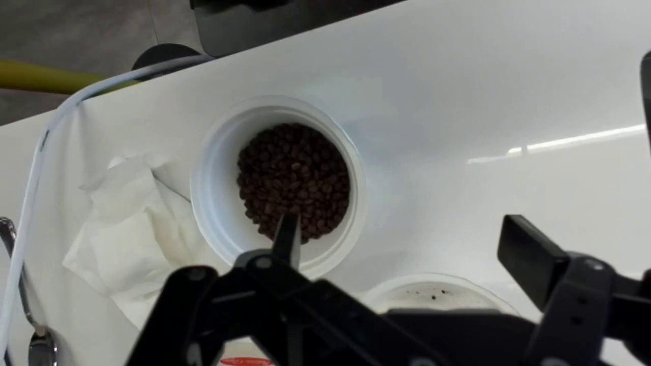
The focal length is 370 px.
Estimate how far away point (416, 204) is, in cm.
33.0
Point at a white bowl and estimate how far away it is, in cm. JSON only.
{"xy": [435, 291], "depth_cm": 31.9}
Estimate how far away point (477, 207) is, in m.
0.32
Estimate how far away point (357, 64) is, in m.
0.33
